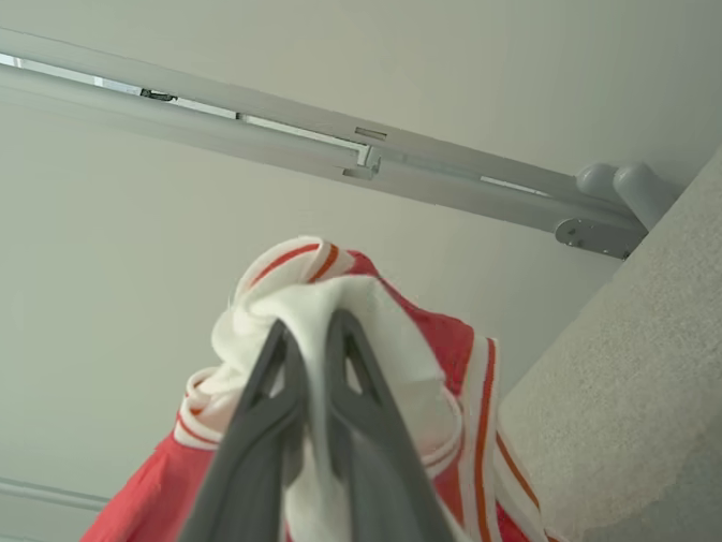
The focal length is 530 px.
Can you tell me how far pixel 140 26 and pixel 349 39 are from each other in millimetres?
215

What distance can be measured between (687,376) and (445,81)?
0.381 m

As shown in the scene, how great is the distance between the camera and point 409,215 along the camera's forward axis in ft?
2.134

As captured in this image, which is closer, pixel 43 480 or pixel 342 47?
pixel 342 47

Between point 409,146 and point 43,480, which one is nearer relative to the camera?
point 409,146

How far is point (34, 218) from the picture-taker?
64.6 centimetres

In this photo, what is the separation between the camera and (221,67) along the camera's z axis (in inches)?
21.55

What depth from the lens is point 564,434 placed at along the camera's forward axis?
0.349m

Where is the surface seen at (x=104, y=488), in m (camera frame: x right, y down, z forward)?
(-0.539, 0.461, 1.041)

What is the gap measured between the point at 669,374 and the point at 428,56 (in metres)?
0.380

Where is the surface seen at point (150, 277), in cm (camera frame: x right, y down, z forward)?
(-29.1, 0.9, 70.3)

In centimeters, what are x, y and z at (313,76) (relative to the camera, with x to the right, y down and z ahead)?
(-5.0, -20.3, 55.5)

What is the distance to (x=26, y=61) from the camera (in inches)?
20.58

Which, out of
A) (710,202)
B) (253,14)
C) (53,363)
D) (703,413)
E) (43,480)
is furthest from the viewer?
(43,480)

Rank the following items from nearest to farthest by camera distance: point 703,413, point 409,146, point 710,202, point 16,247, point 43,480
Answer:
point 703,413, point 710,202, point 409,146, point 16,247, point 43,480

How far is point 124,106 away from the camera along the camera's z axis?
0.541 meters

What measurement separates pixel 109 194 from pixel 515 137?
18.88 inches

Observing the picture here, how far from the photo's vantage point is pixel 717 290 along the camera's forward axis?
0.275m

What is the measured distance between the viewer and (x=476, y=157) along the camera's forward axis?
2.007ft

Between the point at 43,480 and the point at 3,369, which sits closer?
the point at 3,369

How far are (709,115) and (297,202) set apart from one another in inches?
17.30

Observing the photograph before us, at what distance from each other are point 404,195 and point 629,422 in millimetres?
386

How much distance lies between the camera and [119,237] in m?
0.665
